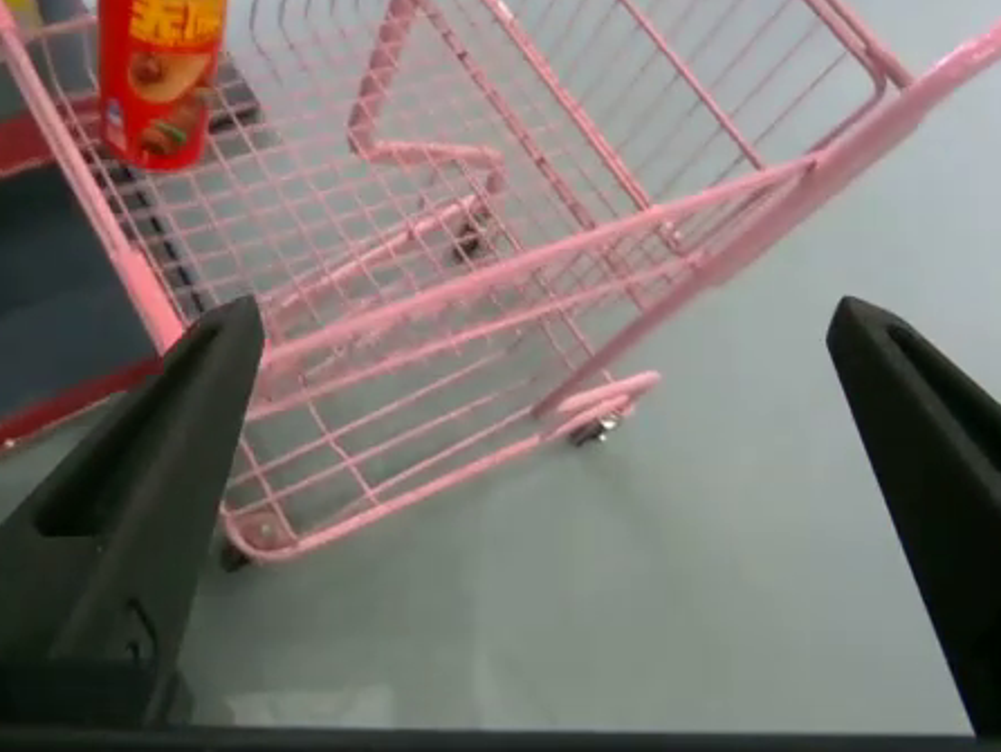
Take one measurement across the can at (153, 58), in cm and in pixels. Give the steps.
Physical size ≈ 6.5 cm
Edge pixels: (99, 58), (216, 58)
Size in pixels = 216 − 99 = 117 px
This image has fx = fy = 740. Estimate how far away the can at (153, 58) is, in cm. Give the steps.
Distance = focal length × physical size ÷ size in pixels = 740 × 6.5 ÷ 117 = 41.1 cm
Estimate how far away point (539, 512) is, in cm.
109.9
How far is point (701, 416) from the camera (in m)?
1.22
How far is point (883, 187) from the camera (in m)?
1.49
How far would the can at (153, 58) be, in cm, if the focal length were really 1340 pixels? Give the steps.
Distance = focal length × physical size ÷ size in pixels = 1340 × 6.5 ÷ 117 = 74.4 cm
